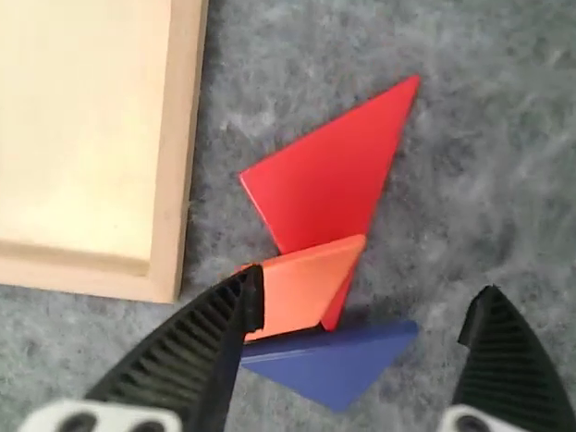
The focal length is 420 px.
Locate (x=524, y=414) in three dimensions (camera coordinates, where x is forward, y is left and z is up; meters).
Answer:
(0.076, -0.043, -0.036)

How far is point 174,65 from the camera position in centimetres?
13.8

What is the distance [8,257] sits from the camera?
0.150 metres

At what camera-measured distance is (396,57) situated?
14.3cm

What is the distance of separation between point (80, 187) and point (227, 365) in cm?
9.3

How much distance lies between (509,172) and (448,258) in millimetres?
37

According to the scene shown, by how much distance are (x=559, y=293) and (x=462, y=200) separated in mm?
52

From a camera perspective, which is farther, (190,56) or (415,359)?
(415,359)

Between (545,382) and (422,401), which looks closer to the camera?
(545,382)

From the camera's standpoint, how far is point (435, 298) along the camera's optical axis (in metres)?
0.157

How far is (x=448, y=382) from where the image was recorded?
0.534ft

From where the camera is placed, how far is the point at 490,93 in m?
0.144

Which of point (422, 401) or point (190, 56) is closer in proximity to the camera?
point (190, 56)

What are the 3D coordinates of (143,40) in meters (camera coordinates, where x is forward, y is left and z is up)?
(0.142, 0.049, 0.059)

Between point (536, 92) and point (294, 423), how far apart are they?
15.3 centimetres

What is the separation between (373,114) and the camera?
142 mm

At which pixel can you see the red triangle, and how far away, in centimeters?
(331,177), 14.6 centimeters

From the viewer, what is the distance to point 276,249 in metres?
0.155
